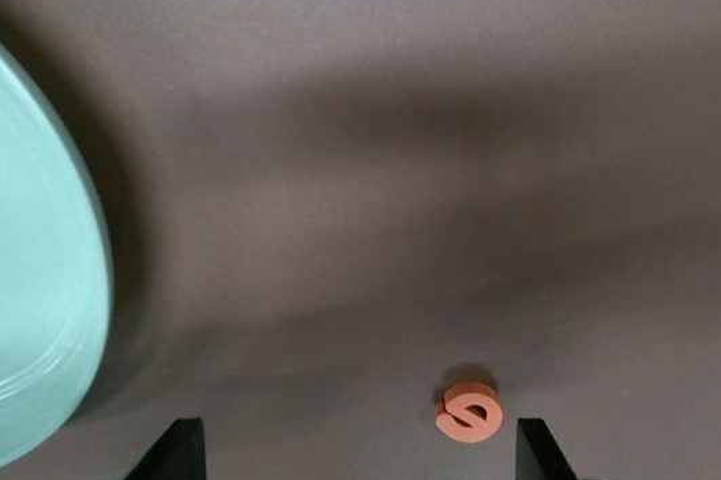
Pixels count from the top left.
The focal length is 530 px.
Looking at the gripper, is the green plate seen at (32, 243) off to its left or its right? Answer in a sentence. Pretty sure it's left.
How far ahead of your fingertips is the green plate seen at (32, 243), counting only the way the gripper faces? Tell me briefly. Still 1.7 cm.
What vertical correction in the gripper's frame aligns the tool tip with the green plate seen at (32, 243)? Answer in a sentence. You'd move 5.6 cm up.
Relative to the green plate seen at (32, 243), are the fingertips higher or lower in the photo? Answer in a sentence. In the photo, the fingertips appear lower than the green plate seen at (32, 243).
